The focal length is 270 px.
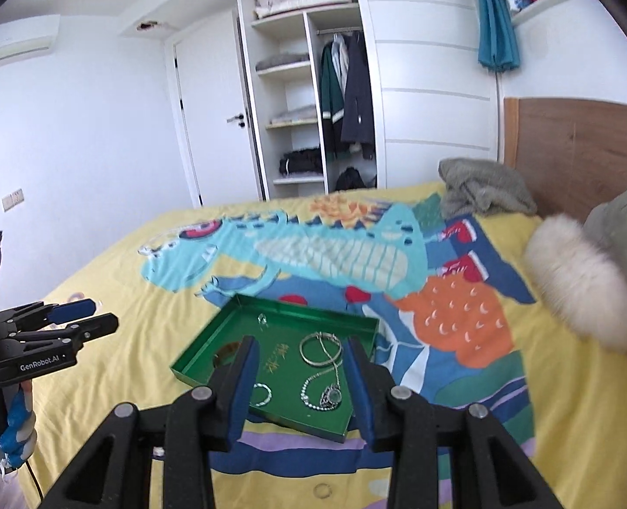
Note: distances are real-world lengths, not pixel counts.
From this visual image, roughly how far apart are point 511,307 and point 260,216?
3.019ft

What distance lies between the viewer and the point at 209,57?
1687 millimetres

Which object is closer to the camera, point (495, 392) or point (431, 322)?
point (495, 392)

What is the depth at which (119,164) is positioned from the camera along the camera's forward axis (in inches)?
65.00

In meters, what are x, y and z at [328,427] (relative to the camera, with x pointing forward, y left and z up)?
(0.307, -0.022, -0.232)

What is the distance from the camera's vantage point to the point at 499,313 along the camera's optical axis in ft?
1.18

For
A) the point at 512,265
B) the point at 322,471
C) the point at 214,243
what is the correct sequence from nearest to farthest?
the point at 322,471, the point at 512,265, the point at 214,243

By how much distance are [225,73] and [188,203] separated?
137.9cm

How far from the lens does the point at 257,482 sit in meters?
0.24

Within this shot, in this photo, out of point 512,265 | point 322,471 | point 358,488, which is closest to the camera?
point 358,488

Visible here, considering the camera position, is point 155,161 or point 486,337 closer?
point 486,337

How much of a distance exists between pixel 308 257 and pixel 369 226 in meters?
0.26

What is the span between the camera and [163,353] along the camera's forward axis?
17.34 inches

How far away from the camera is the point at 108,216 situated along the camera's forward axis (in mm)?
1605

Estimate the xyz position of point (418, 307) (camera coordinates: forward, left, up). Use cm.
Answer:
(47.7, -20.2, -9.9)

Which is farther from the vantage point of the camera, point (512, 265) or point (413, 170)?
point (413, 170)

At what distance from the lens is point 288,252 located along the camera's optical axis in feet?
2.42

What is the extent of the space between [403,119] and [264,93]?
0.90 meters

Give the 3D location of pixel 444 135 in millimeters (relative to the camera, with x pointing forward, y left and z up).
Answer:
(1260, -732, 669)

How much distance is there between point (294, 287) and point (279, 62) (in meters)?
1.49

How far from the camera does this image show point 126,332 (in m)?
0.49

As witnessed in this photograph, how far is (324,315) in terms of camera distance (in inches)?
19.06

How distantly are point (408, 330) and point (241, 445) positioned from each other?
32.2 centimetres
